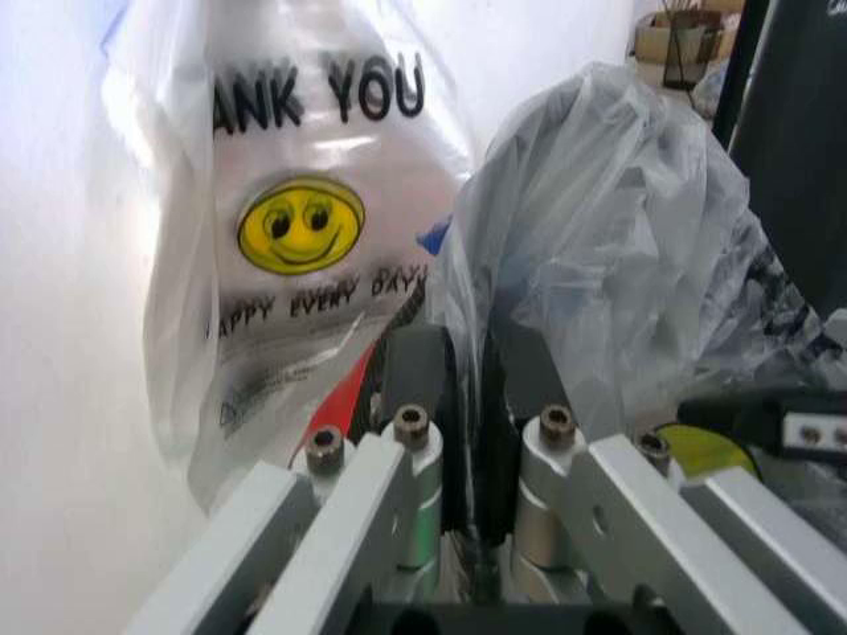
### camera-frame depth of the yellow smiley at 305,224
around 39.1 cm

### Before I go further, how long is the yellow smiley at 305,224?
around 10.7 cm

